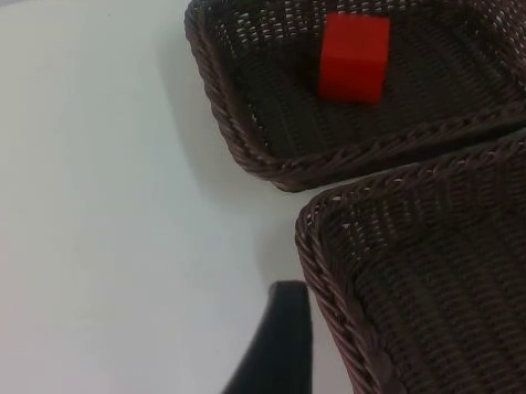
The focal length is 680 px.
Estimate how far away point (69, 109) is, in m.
0.566
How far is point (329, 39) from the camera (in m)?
0.519
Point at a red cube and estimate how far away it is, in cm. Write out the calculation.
Location: (356, 40)
Endpoints: (351, 102), (357, 15)
Apparent span = sqrt((357 - 351)^2 + (102 - 15)^2) = 87 px
Real span: about 6.9 cm
Depth = focal length * real span / apparent span = 680 * 6.9 / 87 = 53.9 cm
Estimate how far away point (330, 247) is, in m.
0.439
